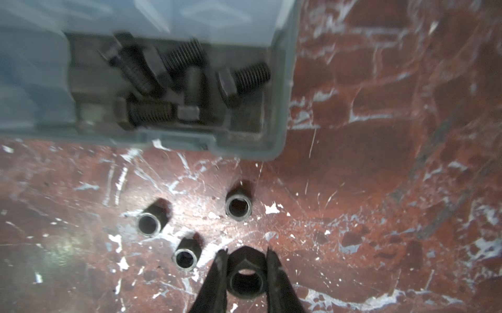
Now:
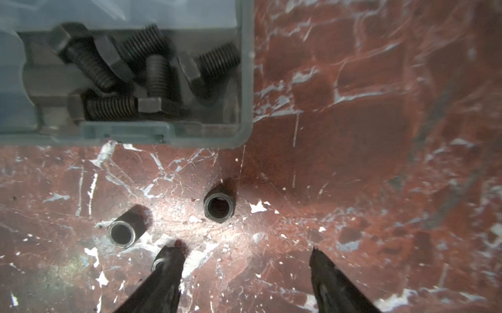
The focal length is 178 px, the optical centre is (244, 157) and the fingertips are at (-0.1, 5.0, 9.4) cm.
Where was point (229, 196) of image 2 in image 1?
[249, 198]
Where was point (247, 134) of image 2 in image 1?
[281, 149]
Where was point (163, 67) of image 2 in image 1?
[200, 79]
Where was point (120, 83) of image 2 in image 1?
[157, 88]
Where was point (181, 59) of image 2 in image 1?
[221, 75]
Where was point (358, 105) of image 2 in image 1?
[370, 125]
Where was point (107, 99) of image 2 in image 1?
[146, 103]
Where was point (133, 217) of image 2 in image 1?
[159, 210]
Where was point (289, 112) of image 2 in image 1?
[308, 126]
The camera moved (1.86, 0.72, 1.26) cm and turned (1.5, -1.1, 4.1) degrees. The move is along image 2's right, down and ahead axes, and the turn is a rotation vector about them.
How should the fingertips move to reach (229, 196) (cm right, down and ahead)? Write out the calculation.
Match in image 1: (249, 198)
Lens distortion: small
With the camera's turn undone = (249, 198) rotated by (-1.5, 1.1, -4.1) degrees = (256, 202)
Shift in x = 256 - 229 = 27 px
Pixels from centre = 256 - 244 = 12 px
Depth = (focal length * move right - pixels from centre * move ahead) / shift = (178 * 1.86 - 12 * 1.26) / 27 = (331.08 - 15.12) / 27 = 315.96 / 27 = 11.7 cm
Right of the camera ≈ -1.0 cm
Down from the camera ≈ 2.4 cm
Offset = (right, down, depth) - fingertips = (-1.0, 2.4, 11.7) - (-0.1, 5.0, 9.4) = (-0.9, -2.6, 2.3) cm
Between the fingers? no
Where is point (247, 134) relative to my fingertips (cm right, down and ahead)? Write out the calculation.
Match in image 1: (281, 149)
Lens distortion: small
With the camera's turn undone = (281, 149) rotated by (-1.5, 1.1, -4.1) degrees = (284, 151)
Shift in x = 284 - 247 = 37 px
Pixels from centre = 284 - 244 = 40 px
Depth = (focal length * move right - pixels from centre * move ahead) / shift = (178 * 1.86 - 40 * 1.26) / 37 = (331.08 - 50.4) / 37 = 280.68 / 37 = 7.6 cm
Right of the camera = (x - centre x) * depth / focal length = (247 - 244) * 7.6 / 178 = 0.1 cm
Down from the camera = (y - centre y) * depth / focal length = (134 - 157) * 7.6 / 178 = -1.0 cm
Offset = (right, down, depth) - fingertips = (0.1, -1.0, 7.6) - (-0.1, 5.0, 9.4) = (0.2, -6.0, -1.8) cm
Between the fingers? no
